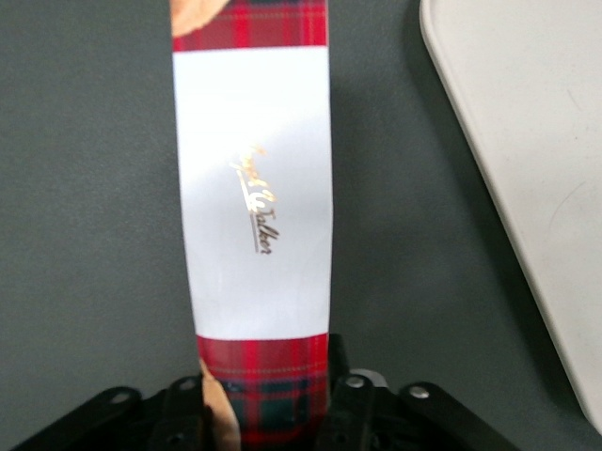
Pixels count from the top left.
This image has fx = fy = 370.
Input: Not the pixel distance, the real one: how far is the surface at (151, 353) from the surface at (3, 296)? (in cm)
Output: 7.4 centimeters
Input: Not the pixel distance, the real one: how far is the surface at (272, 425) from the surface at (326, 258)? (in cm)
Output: 4.6 centimeters
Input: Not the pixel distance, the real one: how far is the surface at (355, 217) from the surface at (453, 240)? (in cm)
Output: 5.0 centimeters
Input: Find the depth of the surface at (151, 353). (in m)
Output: 0.177 meters
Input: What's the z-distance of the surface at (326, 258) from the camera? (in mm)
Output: 94 millimeters
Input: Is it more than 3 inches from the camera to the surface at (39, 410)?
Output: yes
